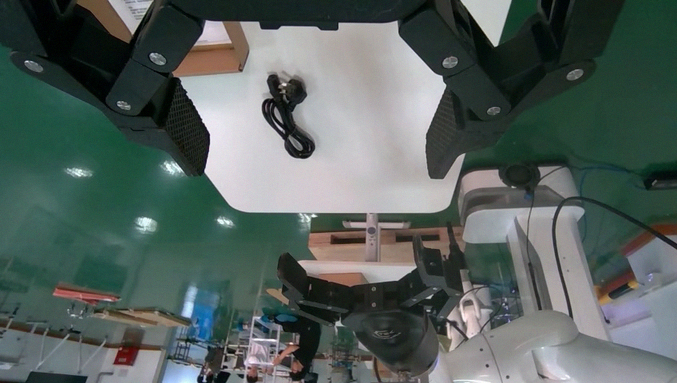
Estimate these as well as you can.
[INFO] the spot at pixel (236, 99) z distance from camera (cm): 58.5
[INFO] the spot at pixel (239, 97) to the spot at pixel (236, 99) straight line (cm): 0.5
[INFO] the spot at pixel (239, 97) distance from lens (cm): 58.3
